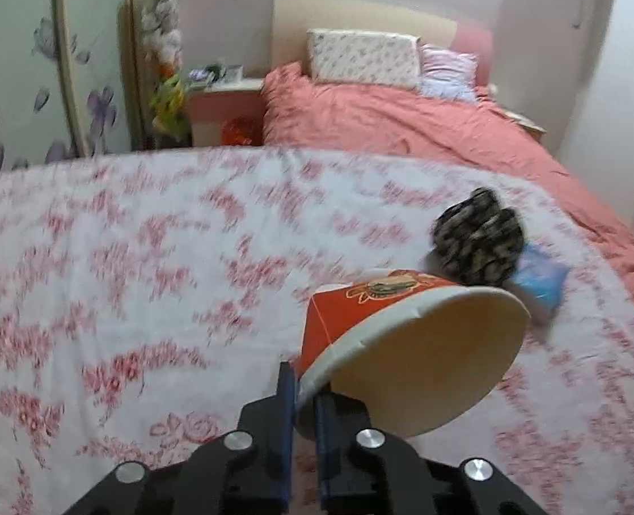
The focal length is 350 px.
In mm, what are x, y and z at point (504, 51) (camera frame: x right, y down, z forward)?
(1389, -1554, 1987)

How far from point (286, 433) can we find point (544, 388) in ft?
0.589

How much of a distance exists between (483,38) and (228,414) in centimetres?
263.5

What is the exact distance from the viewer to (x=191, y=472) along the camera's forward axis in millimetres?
61

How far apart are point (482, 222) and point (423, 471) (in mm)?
185

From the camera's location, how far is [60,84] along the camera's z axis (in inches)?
40.89

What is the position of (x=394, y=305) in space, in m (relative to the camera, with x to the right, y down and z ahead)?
(0.024, 0.014, 0.104)

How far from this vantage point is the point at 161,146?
1983 mm

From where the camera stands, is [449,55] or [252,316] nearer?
[252,316]

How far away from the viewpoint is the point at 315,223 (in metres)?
0.274

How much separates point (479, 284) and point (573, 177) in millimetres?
1600

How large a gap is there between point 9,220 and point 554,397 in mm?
490

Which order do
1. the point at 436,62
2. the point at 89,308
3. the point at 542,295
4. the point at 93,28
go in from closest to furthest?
the point at 89,308, the point at 542,295, the point at 93,28, the point at 436,62

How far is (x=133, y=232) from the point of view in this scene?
0.248 metres

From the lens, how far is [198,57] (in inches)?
72.05

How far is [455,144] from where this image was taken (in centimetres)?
129.8

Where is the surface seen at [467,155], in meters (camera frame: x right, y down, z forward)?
(0.573, -0.400, 1.213)

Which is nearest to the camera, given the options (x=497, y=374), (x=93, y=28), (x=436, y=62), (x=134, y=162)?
(x=497, y=374)

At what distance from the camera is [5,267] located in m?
0.204

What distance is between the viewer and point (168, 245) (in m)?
0.239

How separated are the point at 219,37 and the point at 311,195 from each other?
2.056 metres

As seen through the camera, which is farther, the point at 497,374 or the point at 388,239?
the point at 388,239

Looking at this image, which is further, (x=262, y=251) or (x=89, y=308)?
(x=262, y=251)
